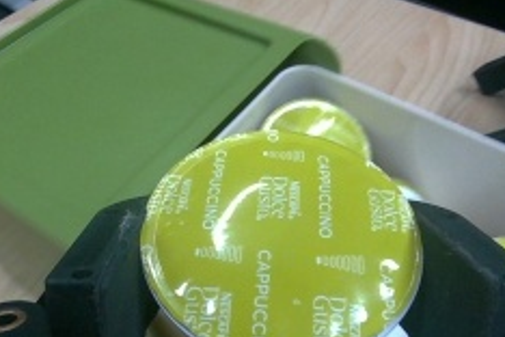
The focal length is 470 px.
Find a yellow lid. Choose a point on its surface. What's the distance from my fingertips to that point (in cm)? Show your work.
Where the fingertips would meet: pixel (270, 251), depth: about 11.4 cm
Yellow lid: pixel (283, 247), depth: about 9.1 cm
Forward = object depth - fingertip depth = 9.1 - 11.4 = -2.3 cm
Right of the fingertips: about 0.1 cm
Down from the fingertips: about -0.2 cm
Total distance = sqrt(forward^2 + right^2 + down^2) = sqrt((-2.3)^2 + 0.1^2 + (-0.2)^2) = 2.3 cm
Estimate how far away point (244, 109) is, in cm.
20.2
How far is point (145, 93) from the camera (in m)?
0.19
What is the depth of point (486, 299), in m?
0.07
